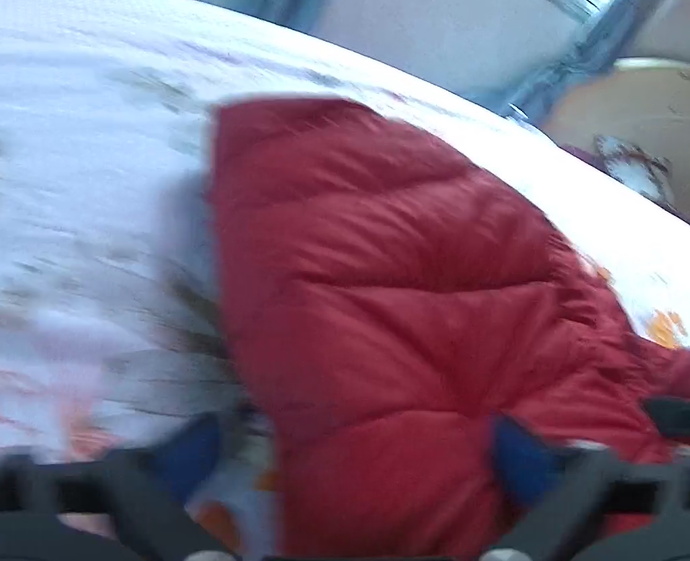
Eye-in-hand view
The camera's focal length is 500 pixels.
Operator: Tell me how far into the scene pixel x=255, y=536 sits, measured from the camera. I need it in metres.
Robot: I'd estimate 0.149 m.
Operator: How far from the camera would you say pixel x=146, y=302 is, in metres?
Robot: It's about 0.191 m away.
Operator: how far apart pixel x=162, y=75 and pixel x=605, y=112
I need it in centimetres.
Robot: 159.3 cm or so.
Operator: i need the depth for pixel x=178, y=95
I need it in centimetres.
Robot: Roughly 30.4 cm.
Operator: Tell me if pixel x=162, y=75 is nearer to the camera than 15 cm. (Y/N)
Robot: N
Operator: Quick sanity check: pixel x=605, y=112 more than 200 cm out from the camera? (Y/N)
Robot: N
